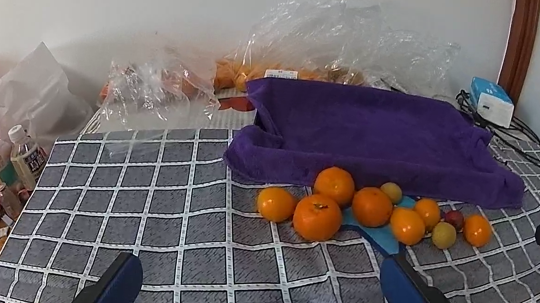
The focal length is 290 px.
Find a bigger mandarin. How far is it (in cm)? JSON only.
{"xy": [316, 219], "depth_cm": 23.1}
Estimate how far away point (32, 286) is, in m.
0.180
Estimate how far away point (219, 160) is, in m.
0.322
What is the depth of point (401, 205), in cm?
28.0
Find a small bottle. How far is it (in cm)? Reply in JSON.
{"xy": [29, 158], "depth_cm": 35.5}
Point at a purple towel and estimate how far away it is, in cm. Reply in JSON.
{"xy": [418, 143], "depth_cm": 36.2}
